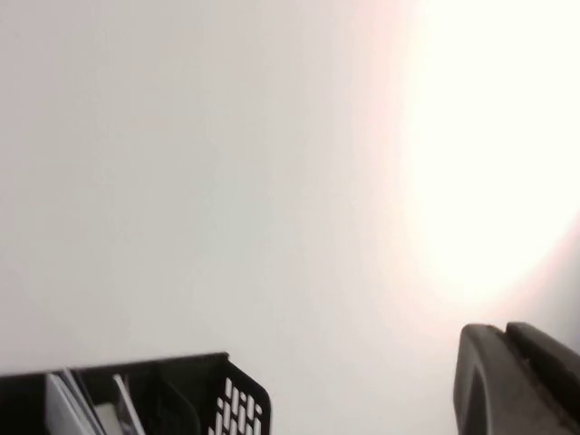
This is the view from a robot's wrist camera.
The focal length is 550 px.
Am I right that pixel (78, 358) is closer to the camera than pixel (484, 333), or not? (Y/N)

N

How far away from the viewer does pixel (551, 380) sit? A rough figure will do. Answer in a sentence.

That's 9 cm.

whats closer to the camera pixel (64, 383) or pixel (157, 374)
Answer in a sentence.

Pixel (64, 383) is nearer.

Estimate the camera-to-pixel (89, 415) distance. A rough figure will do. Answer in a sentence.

The camera is 43 cm from pixel (89, 415).

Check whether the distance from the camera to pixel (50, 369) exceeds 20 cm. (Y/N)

Y

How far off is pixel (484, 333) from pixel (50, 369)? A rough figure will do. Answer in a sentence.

I get 46 cm.

